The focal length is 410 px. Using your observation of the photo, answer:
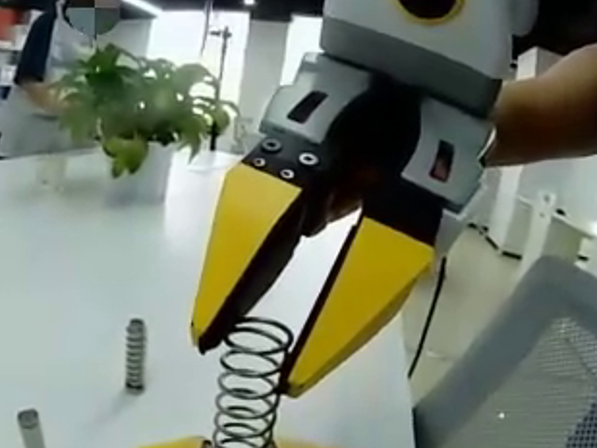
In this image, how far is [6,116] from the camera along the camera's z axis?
1.257 m

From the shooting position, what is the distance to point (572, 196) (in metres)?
3.942

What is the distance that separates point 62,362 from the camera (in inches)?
10.64

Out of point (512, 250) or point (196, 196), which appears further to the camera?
point (512, 250)

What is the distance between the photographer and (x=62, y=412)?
0.220m

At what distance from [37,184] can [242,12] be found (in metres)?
5.195

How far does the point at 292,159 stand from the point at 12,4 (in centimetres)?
591.6

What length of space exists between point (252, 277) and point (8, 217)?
679 mm

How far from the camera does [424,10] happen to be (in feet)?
0.430

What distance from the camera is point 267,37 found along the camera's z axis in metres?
5.243

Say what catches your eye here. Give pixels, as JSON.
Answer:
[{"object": "small coiled steel spring", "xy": [250, 404]}]

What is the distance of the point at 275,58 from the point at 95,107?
4987 millimetres

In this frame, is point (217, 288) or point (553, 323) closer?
point (217, 288)

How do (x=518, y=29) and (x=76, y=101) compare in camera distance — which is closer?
(x=518, y=29)

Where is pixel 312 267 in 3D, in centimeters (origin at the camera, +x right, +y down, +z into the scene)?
(2.0, 6.3, 59.5)

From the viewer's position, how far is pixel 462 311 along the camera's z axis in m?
2.709

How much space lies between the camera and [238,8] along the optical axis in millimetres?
5151

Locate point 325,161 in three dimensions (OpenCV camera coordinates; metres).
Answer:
(0.008, -0.018, 0.119)
